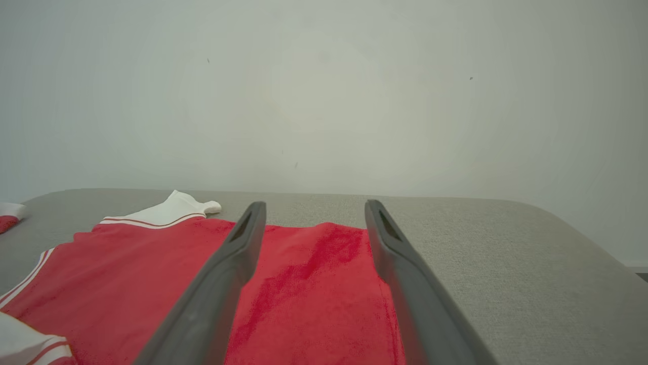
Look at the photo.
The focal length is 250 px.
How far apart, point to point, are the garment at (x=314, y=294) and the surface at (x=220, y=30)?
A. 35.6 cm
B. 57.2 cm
B. 57.2 cm
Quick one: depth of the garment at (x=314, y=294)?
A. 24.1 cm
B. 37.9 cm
A. 24.1 cm
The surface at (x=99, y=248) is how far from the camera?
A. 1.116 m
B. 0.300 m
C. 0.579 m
B. 0.300 m
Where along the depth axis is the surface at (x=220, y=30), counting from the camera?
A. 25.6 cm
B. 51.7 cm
B. 51.7 cm
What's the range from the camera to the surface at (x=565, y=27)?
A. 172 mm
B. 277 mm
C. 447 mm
C. 447 mm
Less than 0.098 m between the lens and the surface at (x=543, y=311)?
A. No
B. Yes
A. No
